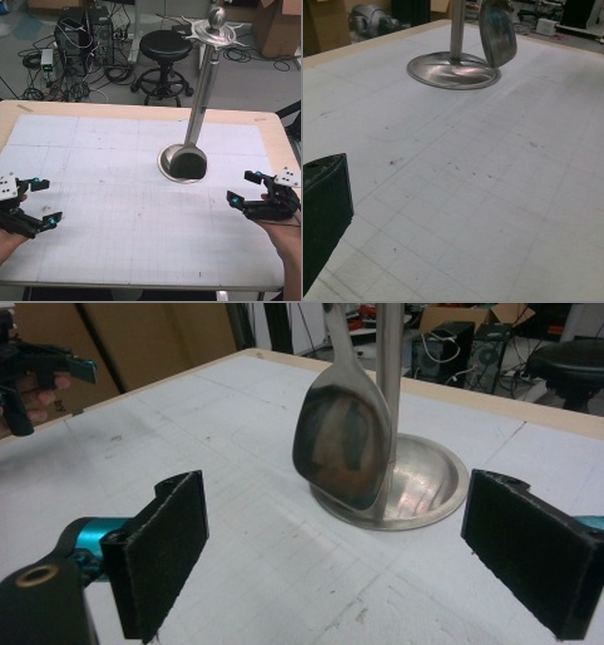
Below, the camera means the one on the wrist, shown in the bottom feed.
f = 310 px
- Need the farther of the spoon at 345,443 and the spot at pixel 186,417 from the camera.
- the spot at pixel 186,417
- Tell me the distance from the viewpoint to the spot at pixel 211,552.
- 252 millimeters
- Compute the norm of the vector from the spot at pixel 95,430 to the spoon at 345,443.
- 455 millimeters
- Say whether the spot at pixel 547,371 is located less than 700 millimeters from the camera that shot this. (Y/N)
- N
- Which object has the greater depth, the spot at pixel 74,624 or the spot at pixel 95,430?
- the spot at pixel 95,430
